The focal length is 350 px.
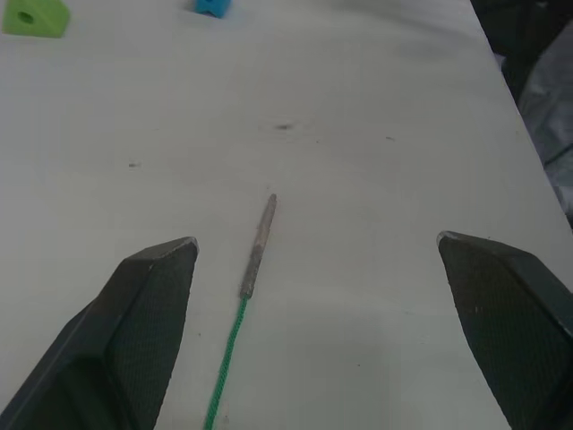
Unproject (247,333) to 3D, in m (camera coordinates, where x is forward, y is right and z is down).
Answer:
(0.129, -0.014, 0.044)

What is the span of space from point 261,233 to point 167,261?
0.252 feet

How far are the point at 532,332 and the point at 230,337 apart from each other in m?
0.09

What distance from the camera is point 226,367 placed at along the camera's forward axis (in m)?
0.12

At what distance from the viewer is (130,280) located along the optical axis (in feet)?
0.22

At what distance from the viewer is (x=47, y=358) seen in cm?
5.7

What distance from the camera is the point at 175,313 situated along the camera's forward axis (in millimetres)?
84

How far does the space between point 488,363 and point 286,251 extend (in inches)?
3.48

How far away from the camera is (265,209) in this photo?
0.16m

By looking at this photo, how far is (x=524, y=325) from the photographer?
2.59 inches

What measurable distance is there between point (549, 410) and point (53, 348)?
0.284 ft

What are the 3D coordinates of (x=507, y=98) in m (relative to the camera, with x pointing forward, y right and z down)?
(0.256, 0.162, -0.085)

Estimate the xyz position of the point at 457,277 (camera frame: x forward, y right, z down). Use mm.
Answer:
(91, 44, 16)

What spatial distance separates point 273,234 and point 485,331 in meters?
0.09

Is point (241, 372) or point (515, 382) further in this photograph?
point (241, 372)

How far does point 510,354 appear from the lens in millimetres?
69

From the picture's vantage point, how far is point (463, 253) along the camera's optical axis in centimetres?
8.8

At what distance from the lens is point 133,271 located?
0.07 m

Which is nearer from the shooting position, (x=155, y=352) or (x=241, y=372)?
(x=155, y=352)
